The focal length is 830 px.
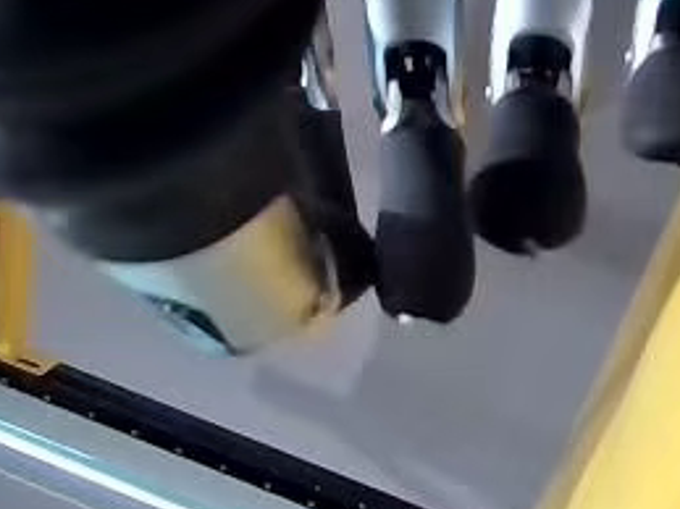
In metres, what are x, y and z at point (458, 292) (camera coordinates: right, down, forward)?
(0.023, 0.007, 0.155)

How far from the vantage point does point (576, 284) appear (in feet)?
3.111

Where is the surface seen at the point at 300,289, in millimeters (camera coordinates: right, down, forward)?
(-5, 4, 102)

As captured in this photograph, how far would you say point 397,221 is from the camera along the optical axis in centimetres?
13.4

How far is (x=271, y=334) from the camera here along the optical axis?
0.357ft

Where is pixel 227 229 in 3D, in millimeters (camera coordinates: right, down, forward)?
(-12, -3, 89)

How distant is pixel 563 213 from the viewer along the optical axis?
15.9 centimetres

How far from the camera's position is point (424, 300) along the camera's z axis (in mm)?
150

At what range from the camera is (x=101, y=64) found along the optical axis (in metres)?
0.065

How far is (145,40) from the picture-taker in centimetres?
6.6

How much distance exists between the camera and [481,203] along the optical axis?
0.163 meters

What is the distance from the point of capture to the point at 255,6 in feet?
0.230
